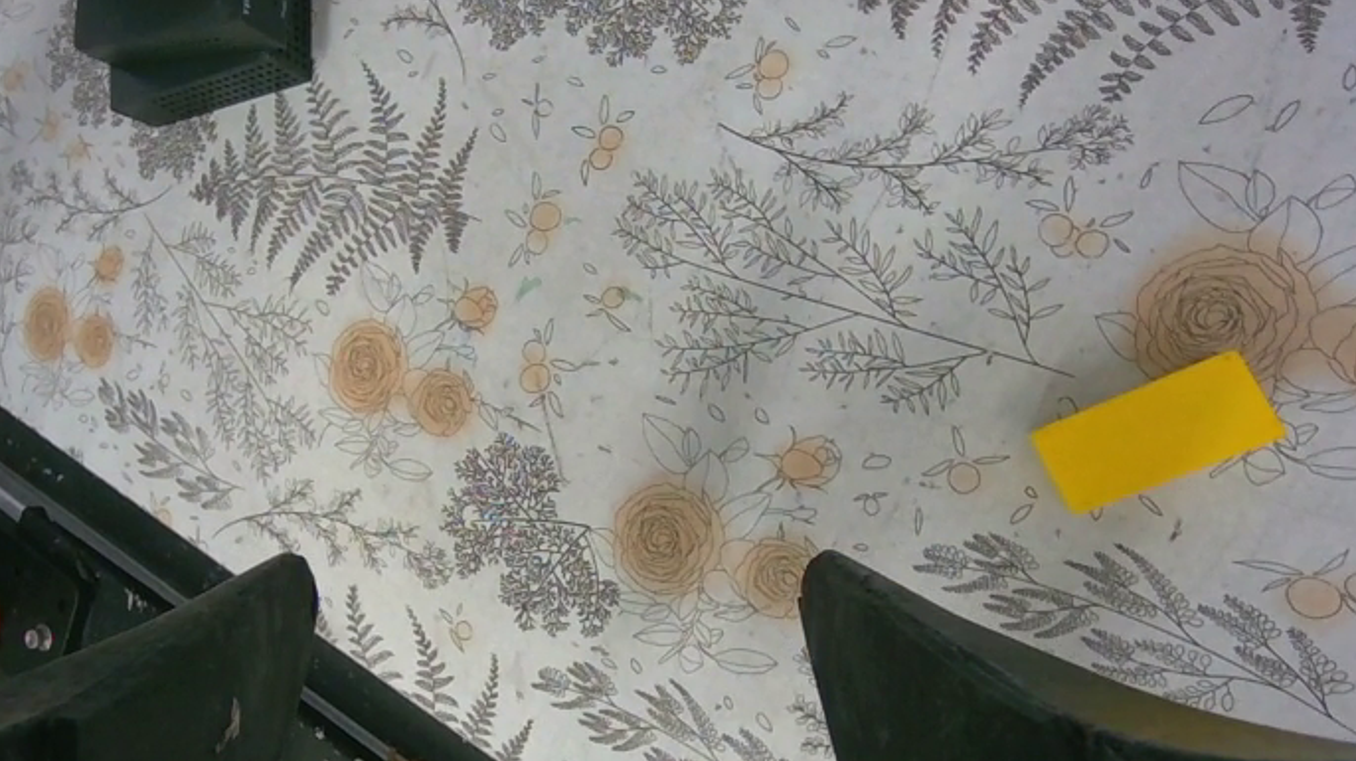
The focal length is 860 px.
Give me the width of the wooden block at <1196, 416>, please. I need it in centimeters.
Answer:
2.4 centimeters
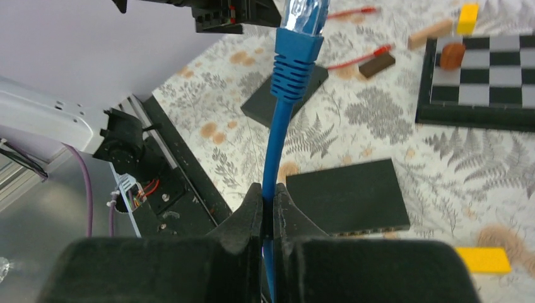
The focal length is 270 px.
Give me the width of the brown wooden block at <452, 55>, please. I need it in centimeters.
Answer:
3.1 centimeters
